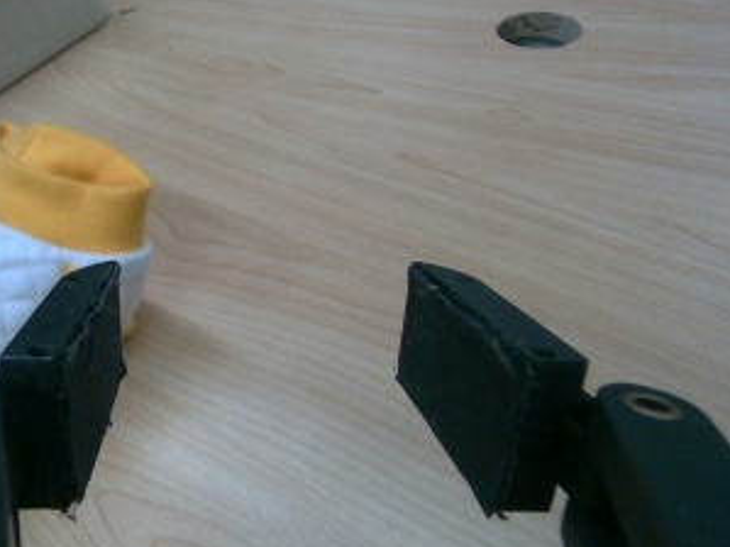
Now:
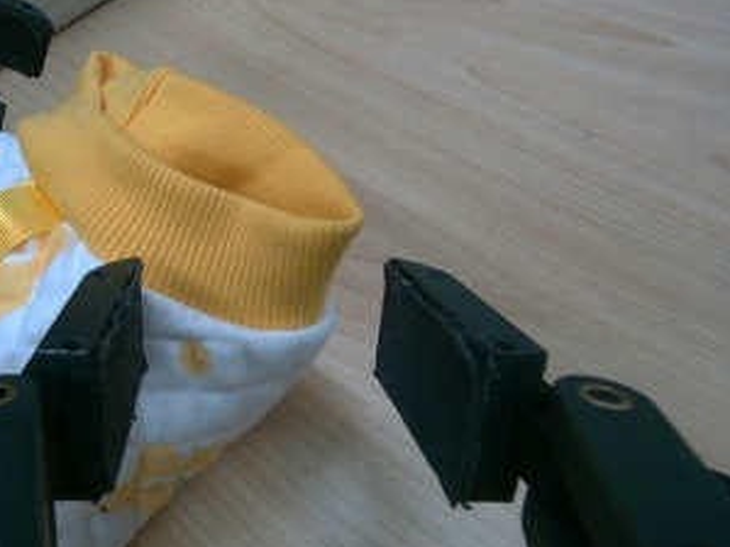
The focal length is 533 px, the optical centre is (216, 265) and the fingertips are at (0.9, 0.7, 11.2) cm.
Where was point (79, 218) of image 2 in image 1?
out of view
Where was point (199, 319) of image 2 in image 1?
[70, 253]
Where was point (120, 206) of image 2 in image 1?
[19, 198]
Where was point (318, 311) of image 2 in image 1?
[139, 241]
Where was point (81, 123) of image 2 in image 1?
out of view
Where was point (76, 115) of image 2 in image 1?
out of view
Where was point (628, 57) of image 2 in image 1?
[357, 101]
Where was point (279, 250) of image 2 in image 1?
[110, 207]
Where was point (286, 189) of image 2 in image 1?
[112, 177]
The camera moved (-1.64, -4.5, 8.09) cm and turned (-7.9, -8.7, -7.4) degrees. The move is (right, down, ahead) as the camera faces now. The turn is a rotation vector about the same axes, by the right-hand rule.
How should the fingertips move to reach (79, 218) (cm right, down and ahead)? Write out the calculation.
Match in image 1: out of view, so can't triangulate
Depth by eye ≈ 11.4 cm
Right of the camera = (x - centre x) · depth / focal length = (79 - 216) · 11.4 / 533 = -2.9 cm
Down from the camera = (y - centre y) · depth / focal length = (218 - 265) · 11.4 / 533 = -1.0 cm
Offset = (right, down, depth) - fingertips = (-2.9, -1.0, 11.4) - (0.9, 0.7, 11.2) = (-3.8, -1.7, 0.2) cm
Would closing now pinch that exact spot? maybe
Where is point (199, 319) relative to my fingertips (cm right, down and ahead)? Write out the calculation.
Match in image 1: (70, 253)
Lens distortion: small
Without the rotation = (70, 253) rotated by (7.9, 8.7, 7.4) degrees = (160, 167)
Disparity in y = 167 - 319 = -152 px
Pixels from centre = 167 - 265 = -98 px
Depth = (focal length · move down - pixels from centre · move ahead) / disparity = (533 · (-4.5) - (-98) · 8.09) / (-152) = (-2398.5 - (-792.82)) / (-152) = -1605.68 / (-152) = 10.6 cm
Right of the camera = (x - centre x) · depth / focal length = (199 - 216) · 10.6 / 533 = -0.3 cm
Down from the camera = (y - centre y) · depth / focal length = (319 - 265) · 10.6 / 533 = 1.1 cm
Offset = (right, down, depth) - fingertips = (-0.3, 1.1, 10.6) - (0.9, 0.7, 11.2) = (-1.2, 0.4, -0.6) cm
Would closing now pinch that exact spot? yes
